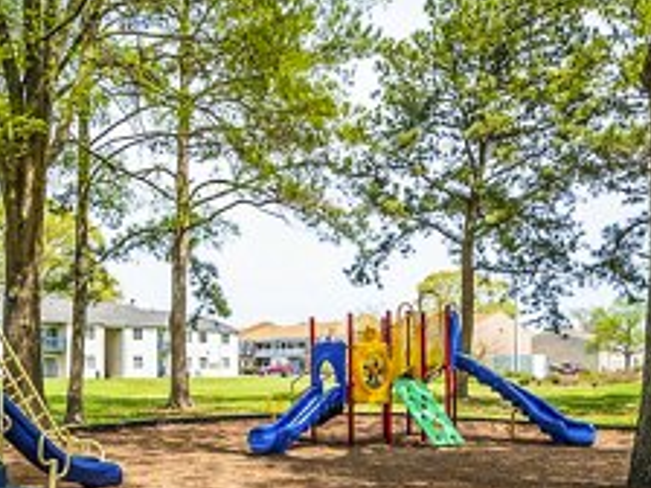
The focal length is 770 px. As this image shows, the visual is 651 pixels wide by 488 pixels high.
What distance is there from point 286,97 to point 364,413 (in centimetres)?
746

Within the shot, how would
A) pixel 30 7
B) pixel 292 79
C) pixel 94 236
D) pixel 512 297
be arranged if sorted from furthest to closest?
pixel 512 297 → pixel 94 236 → pixel 292 79 → pixel 30 7

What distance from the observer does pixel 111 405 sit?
70.3ft

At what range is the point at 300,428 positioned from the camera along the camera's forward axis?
11.5 metres

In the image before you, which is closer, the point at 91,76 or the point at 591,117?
the point at 91,76

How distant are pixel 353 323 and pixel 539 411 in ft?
10.6

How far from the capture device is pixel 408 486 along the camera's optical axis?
8.01 metres

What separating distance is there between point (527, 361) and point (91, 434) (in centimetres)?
6566

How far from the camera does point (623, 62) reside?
1545cm

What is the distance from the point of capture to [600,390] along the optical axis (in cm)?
3129

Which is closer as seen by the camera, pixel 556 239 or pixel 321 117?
pixel 321 117

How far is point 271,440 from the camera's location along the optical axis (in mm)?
10763

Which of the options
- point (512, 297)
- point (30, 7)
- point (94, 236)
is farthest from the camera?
point (512, 297)

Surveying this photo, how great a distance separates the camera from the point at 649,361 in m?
7.85

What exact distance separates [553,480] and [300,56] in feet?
21.7

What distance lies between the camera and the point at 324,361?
509 inches

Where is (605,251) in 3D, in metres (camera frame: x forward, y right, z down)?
(22.81, 7.13, 0.36)

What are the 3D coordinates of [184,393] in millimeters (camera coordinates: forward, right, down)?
(19275, -3644, 3850)

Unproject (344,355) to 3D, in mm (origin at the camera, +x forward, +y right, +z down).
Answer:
(12704, 229, 1837)

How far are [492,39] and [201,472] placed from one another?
8194 millimetres

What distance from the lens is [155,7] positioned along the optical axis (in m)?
11.2

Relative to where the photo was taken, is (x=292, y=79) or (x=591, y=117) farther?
(x=591, y=117)

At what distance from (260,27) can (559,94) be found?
622 cm
